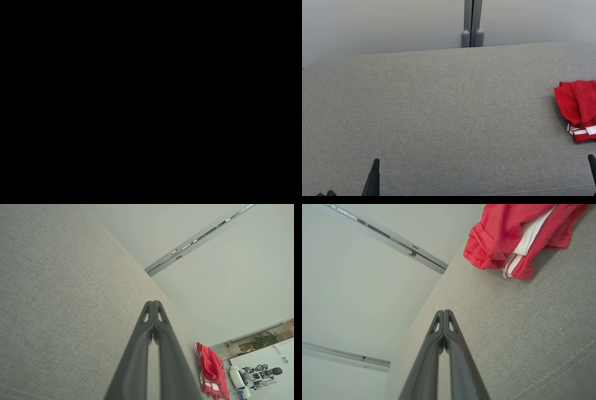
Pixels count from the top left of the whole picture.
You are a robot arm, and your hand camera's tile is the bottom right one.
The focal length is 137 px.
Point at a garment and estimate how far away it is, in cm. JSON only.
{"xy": [511, 234], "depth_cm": 19.5}
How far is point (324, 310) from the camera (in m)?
0.914
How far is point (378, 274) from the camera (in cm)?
82.6
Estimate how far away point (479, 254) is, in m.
0.257
